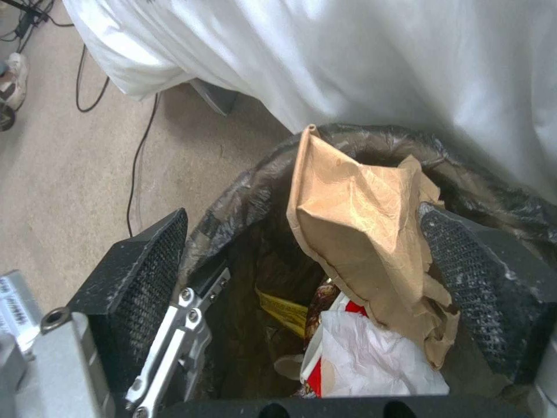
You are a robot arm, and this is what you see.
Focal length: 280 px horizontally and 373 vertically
Out of point column 525, row 338 and point column 474, row 28, which is closer in? -> Point column 525, row 338.
Out of point column 95, row 258 and point column 451, row 155, which is closer in? -> Point column 451, row 155.
Out of point column 165, row 175 and point column 532, row 220, which is closer in? -> Point column 532, row 220.
From this vantage point, how far off is point column 391, row 154, in inches? -> 6.9 in.
